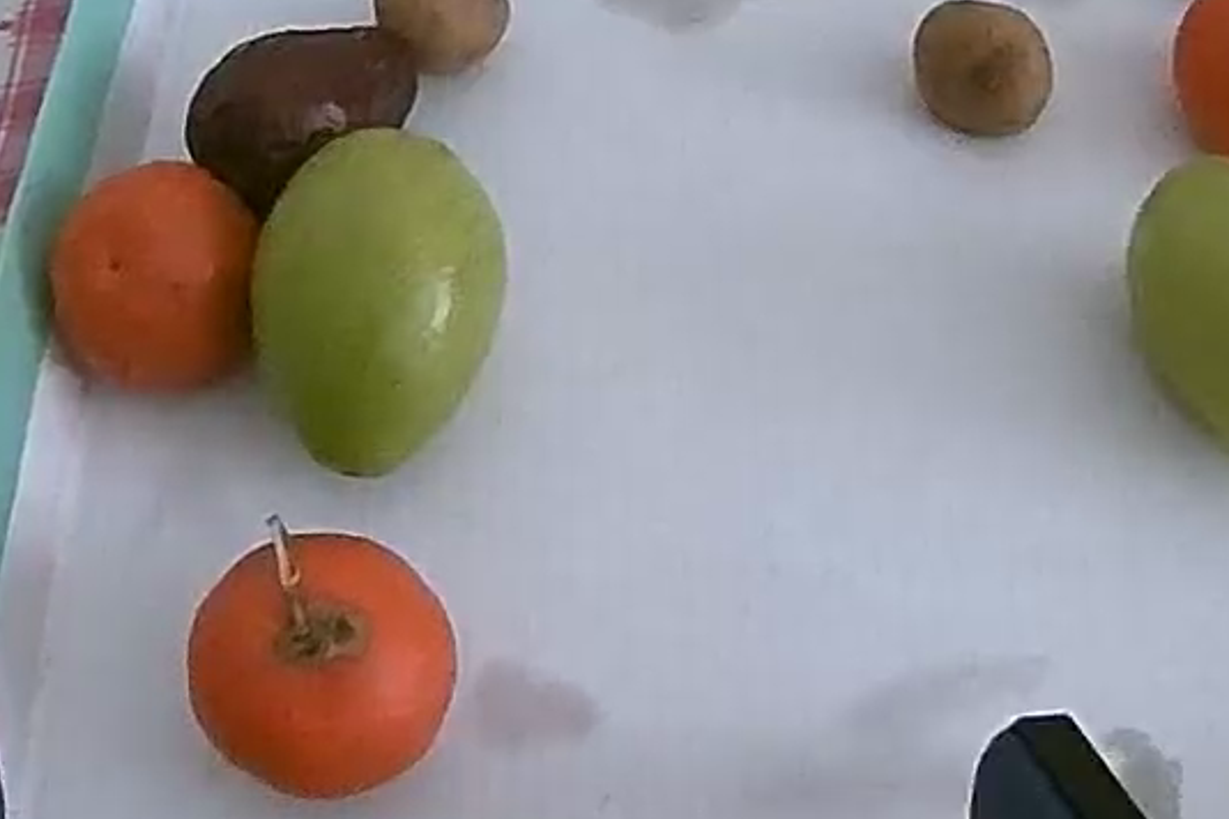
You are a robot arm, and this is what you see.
The green mango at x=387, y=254 sits toward which compass direction, east or west, if this photo was taken with the camera level and looking south?

east

To centre the green mango in the photo, should the camera be panned left or right?

left

